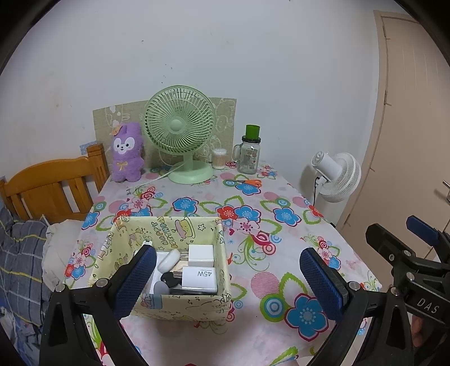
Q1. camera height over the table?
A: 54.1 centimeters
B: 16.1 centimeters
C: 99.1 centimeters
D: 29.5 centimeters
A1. D: 29.5 centimeters

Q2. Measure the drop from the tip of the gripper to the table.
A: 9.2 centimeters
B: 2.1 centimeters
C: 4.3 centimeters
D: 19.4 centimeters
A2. D: 19.4 centimeters

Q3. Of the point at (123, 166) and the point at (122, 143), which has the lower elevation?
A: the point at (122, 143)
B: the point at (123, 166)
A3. B: the point at (123, 166)

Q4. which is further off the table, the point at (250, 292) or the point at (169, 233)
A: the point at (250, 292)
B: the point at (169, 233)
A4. B: the point at (169, 233)

